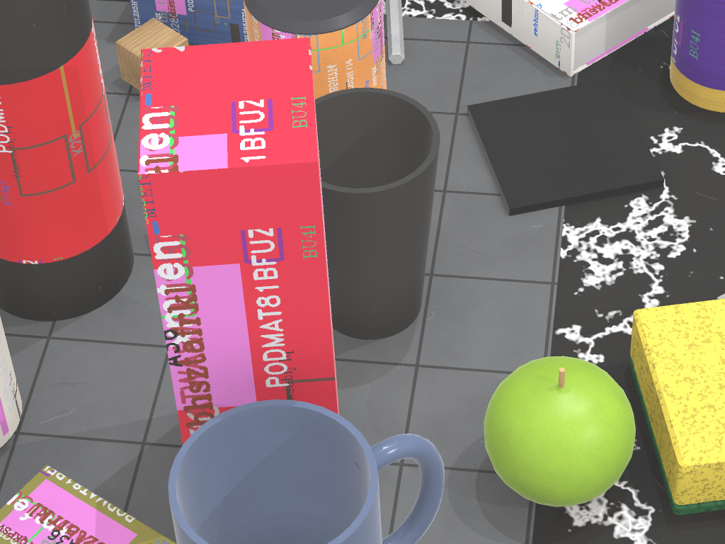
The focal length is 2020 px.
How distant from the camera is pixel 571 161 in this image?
1.03m

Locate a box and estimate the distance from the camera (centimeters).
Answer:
(236, 224), 75.3 centimeters

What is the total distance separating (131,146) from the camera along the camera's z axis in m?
1.06

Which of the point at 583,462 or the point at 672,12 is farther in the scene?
the point at 672,12

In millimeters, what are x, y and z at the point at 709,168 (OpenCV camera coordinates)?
(177, -53, 1034)

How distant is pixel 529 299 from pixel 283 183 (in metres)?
0.26

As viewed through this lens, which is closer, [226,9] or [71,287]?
[71,287]

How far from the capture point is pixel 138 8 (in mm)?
1111

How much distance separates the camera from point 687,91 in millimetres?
1067

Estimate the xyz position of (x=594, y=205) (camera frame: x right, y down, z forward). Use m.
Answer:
(0.117, -0.034, 1.019)

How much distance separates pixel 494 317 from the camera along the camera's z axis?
0.97 m

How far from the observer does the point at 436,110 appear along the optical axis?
1.07 metres

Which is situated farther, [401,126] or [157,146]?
[401,126]

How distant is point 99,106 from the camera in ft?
3.01

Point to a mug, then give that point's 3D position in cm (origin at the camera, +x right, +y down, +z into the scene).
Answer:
(293,479), at (-2.8, 8.5, 82.9)

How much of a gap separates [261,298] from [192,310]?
0.091ft

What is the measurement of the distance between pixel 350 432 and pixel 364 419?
0.14 meters

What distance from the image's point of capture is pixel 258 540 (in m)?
0.85

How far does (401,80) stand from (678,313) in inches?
9.70
